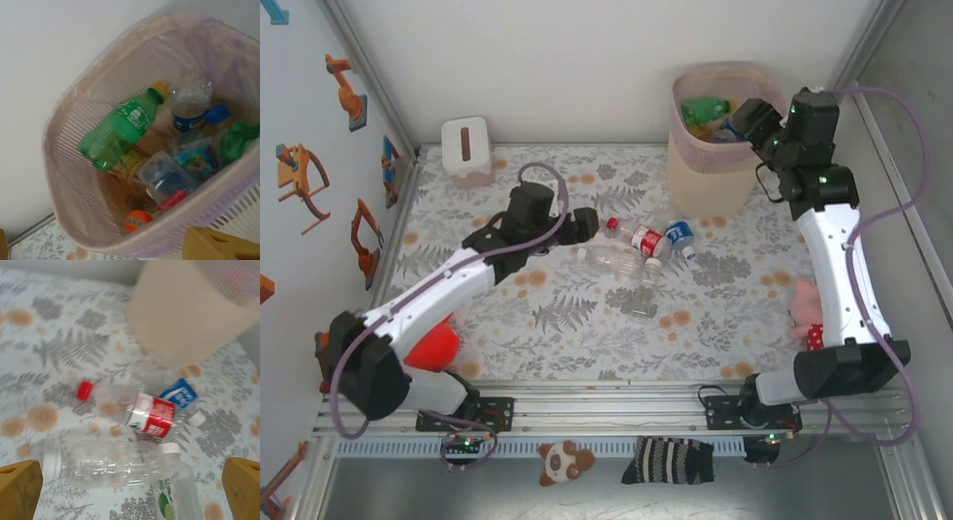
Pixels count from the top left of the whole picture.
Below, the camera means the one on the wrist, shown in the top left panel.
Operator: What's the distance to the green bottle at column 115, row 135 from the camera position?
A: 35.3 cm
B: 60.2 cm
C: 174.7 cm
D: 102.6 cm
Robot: A
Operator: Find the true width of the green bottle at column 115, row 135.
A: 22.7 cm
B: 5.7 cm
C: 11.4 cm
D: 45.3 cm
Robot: B
